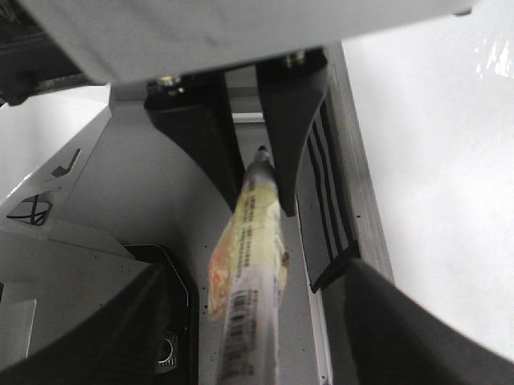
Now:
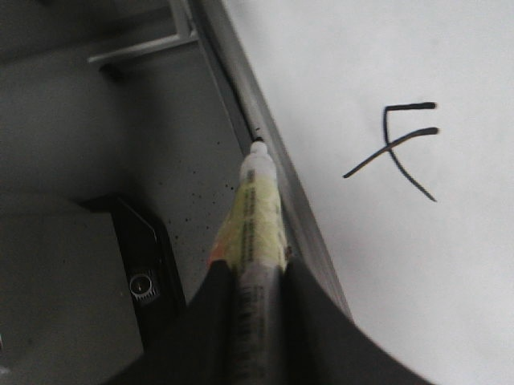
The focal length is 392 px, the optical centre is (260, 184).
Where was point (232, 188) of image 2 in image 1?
hidden
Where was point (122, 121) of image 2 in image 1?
[187, 180]
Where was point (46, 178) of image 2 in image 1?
[103, 216]
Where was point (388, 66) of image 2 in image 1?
out of view
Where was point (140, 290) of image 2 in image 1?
[160, 356]
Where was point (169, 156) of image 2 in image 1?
[221, 223]
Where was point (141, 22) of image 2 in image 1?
[230, 98]
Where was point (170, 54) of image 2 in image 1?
[248, 130]
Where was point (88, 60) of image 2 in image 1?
hidden
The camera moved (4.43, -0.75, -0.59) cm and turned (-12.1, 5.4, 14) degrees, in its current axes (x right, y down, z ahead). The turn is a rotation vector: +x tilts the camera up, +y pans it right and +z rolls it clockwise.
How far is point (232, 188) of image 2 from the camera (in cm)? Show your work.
In image 1: hidden, so can't triangulate
Depth by eye ≈ 113.2 cm
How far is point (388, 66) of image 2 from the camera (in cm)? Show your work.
In image 1: out of view, so can't triangulate
Depth by eye ≈ 23.2 cm
